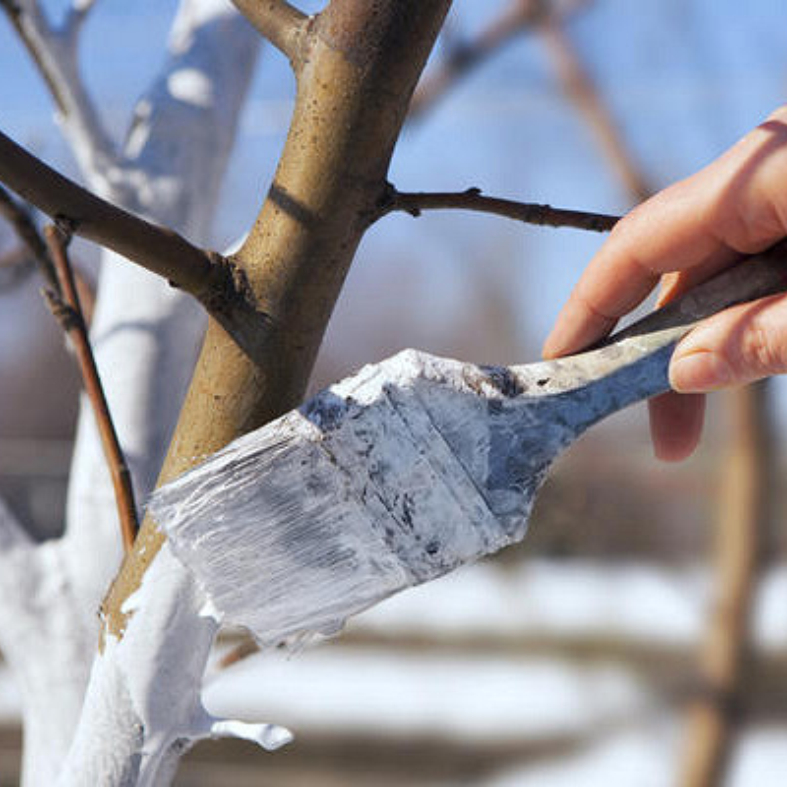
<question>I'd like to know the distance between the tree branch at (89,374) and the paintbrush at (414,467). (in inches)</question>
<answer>6.0 inches</answer>
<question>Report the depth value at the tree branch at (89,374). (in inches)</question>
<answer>22.2 inches</answer>
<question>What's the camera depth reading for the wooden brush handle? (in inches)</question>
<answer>19.8 inches</answer>
